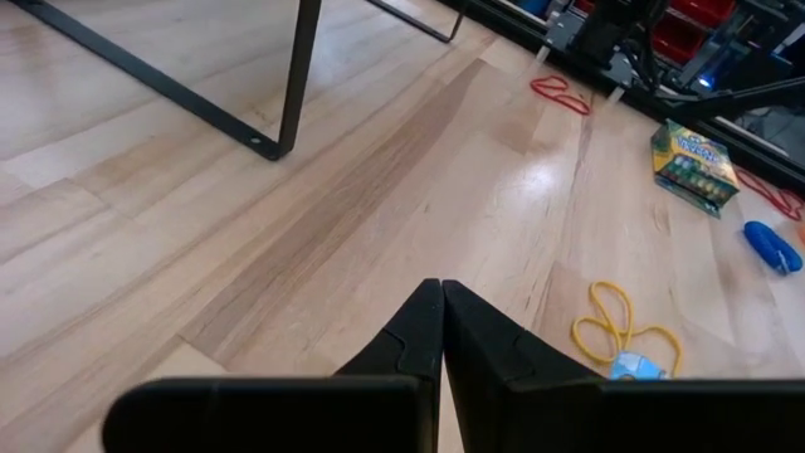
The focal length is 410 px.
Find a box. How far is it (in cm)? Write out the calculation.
Location: (694, 171)
Edges: (652, 142), (738, 192)
Size in pixels = sqrt((738 - 652)**2 + (192 - 142)**2) = 99 px
Actual size ~ 9.7 cm
Depth = focal length * actual size / size in pixels = 410 * 9.7 / 99 = 40.2 cm
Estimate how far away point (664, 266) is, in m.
0.302
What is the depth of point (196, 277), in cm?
17.3
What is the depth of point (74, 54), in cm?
23.9
